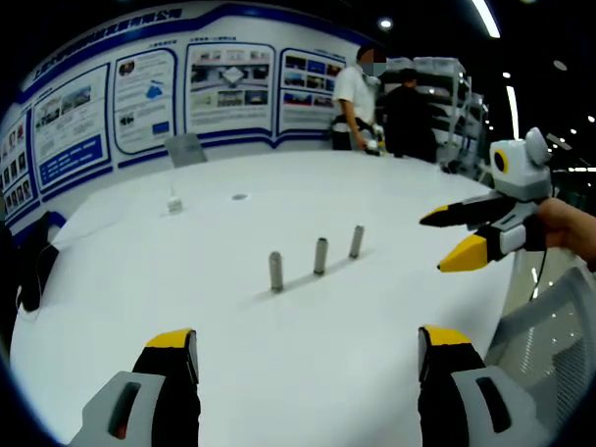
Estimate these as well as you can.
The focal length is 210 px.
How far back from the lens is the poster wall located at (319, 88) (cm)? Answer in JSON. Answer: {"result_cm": 220.6}
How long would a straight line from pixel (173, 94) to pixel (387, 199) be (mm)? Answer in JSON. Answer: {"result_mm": 2103}
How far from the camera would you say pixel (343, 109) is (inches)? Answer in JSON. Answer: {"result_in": 55.2}
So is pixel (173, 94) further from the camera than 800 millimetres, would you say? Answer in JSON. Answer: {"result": true}
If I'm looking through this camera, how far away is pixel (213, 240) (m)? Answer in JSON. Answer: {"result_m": 0.358}
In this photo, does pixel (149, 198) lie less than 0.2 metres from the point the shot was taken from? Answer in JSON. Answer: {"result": false}
